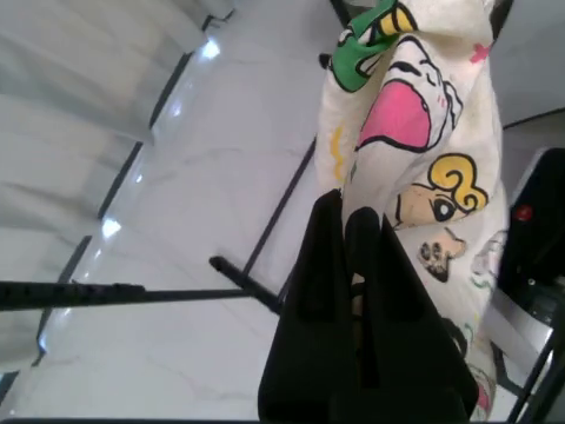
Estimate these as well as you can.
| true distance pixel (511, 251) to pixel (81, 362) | 1.44 m |
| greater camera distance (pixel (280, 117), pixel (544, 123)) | pixel (280, 117) |
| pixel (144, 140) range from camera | 1.42 m |
